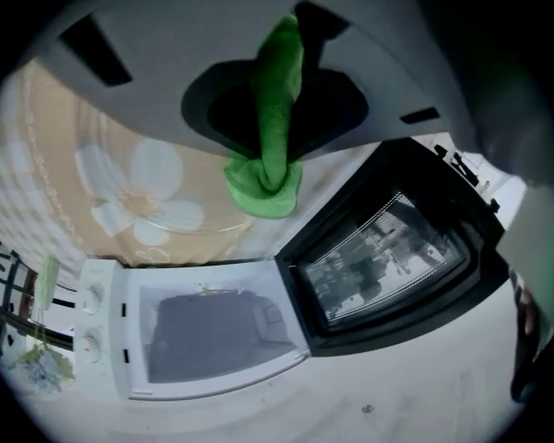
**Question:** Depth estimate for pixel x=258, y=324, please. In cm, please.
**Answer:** around 39.8 centimeters

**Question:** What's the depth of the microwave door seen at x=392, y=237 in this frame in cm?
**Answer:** around 15.9 centimeters

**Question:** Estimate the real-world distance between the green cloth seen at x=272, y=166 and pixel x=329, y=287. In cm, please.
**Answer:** around 22.9 centimeters

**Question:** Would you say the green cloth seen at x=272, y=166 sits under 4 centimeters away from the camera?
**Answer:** nope

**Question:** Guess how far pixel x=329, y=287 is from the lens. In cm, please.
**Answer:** around 22.5 centimeters

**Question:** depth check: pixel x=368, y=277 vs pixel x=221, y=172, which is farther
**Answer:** pixel x=368, y=277

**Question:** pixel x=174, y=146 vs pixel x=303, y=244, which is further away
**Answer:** pixel x=303, y=244

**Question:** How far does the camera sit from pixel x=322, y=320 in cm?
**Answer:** around 21.4 centimeters

